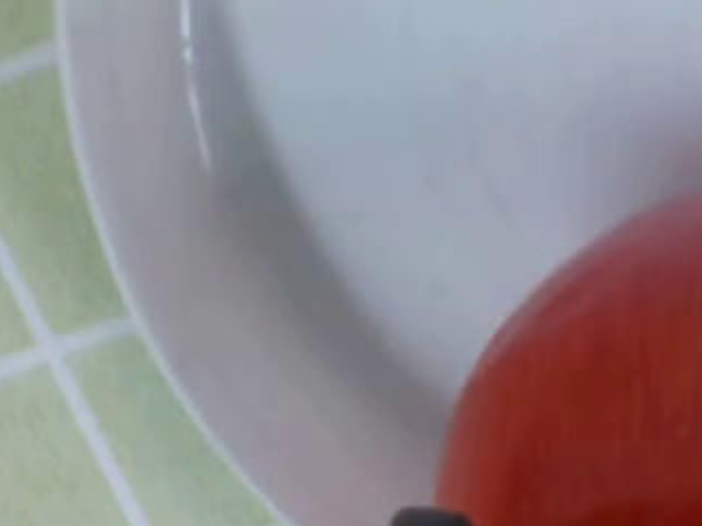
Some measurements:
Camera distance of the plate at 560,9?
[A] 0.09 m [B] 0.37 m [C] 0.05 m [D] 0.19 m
[D] 0.19 m
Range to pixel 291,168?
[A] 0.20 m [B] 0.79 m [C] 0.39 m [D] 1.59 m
[A] 0.20 m
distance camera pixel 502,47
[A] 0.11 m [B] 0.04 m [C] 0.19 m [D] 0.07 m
[C] 0.19 m
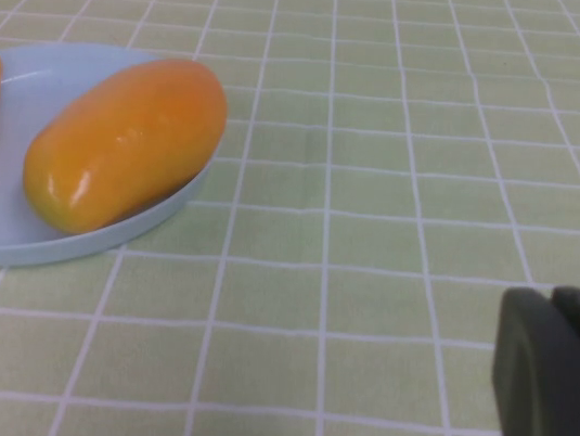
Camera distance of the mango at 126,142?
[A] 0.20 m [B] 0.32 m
[B] 0.32 m
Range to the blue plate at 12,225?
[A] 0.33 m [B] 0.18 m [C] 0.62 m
[A] 0.33 m
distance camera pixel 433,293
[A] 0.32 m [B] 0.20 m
[A] 0.32 m
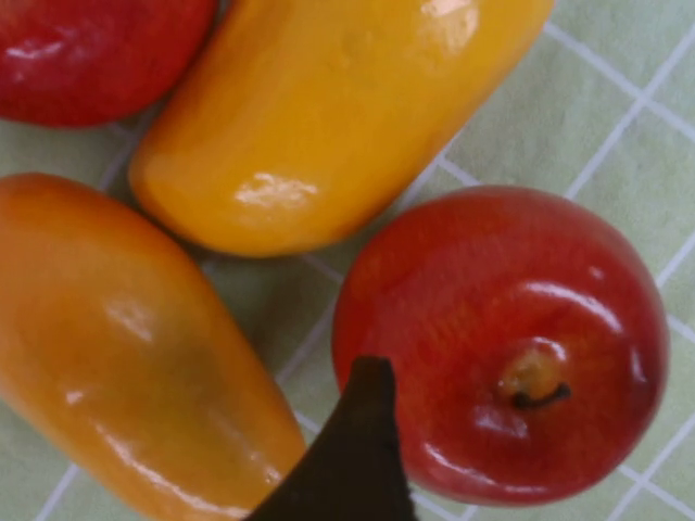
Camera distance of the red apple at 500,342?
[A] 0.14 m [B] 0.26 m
[A] 0.14 m
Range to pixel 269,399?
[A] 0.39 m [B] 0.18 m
[B] 0.18 m
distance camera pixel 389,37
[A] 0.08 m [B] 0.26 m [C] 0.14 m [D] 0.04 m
[C] 0.14 m
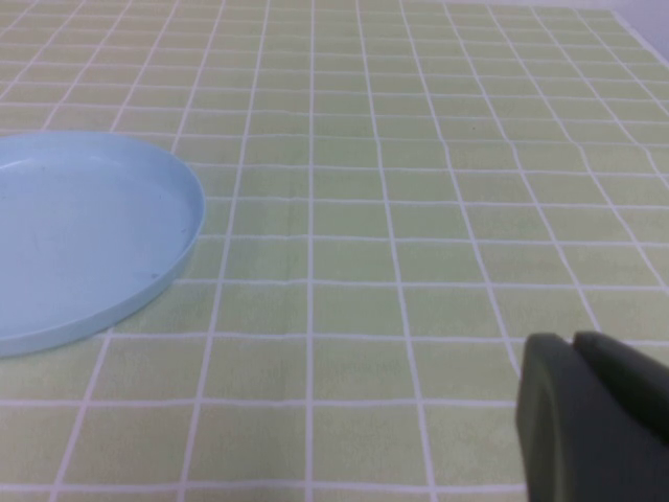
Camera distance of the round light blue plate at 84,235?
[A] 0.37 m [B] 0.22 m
[A] 0.37 m
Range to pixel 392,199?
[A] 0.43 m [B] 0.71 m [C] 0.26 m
[A] 0.43 m
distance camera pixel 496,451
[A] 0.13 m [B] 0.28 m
[B] 0.28 m
